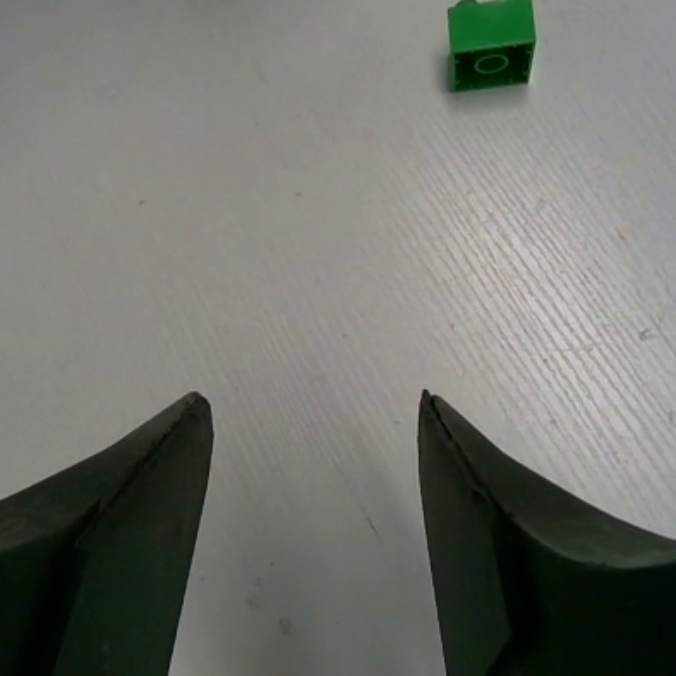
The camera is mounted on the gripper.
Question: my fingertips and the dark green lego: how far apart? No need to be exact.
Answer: 18 cm

